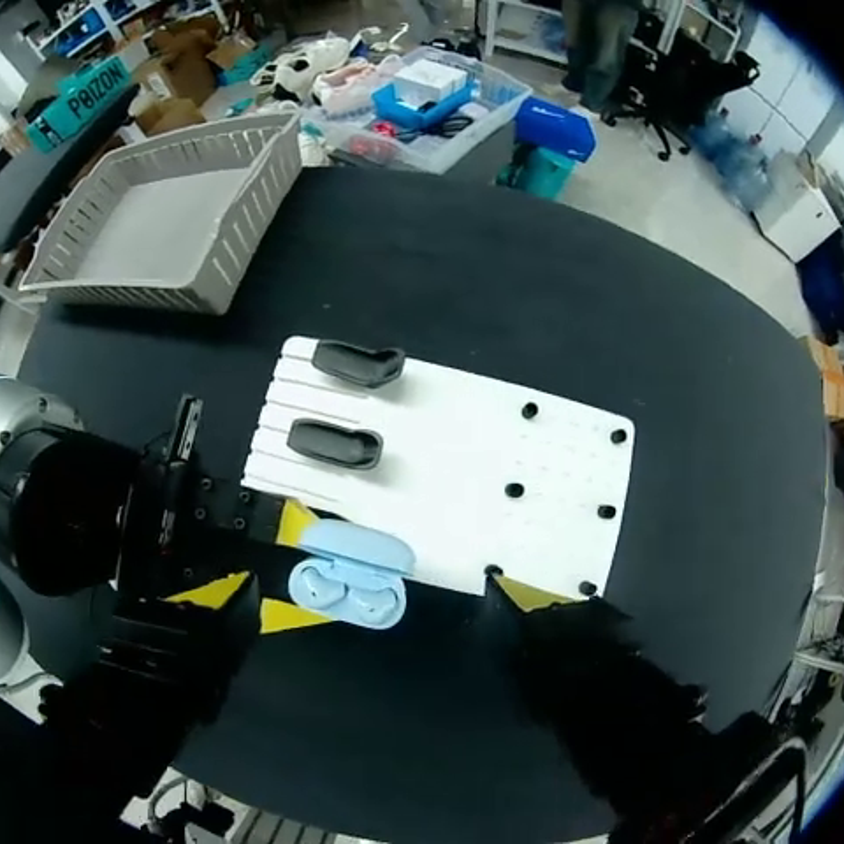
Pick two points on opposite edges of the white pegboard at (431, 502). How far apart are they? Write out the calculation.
Actual size ≈ 15.6 cm
Edge pixels: (413, 576), (464, 373)
Size in the image = √((464 - 413)² + (576 - 373)²) = 209 px
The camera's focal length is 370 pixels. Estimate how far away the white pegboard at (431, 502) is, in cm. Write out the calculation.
Depth = focal length · actual size / size in the image = 370 · 15.6 / 209 = 27.6 cm
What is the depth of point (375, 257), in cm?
30.9
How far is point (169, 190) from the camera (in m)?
0.368
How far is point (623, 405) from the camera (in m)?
0.264
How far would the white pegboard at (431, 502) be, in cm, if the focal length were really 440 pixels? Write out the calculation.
Depth = focal length · actual size / size in the image = 440 · 15.6 / 209 = 32.8 cm
